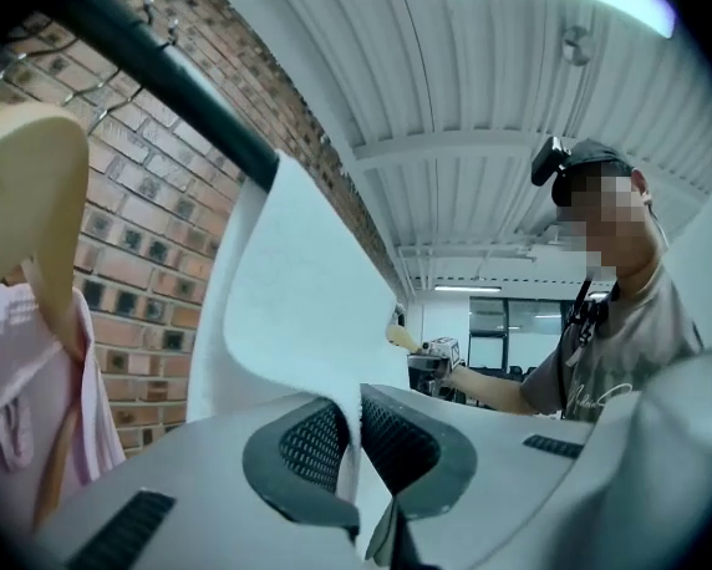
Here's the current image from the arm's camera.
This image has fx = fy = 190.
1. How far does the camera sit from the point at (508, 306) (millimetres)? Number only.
3764
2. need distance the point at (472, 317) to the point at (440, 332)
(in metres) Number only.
0.889
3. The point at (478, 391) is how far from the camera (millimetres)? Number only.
409
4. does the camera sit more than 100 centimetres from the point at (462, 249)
yes
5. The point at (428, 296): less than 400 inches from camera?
yes
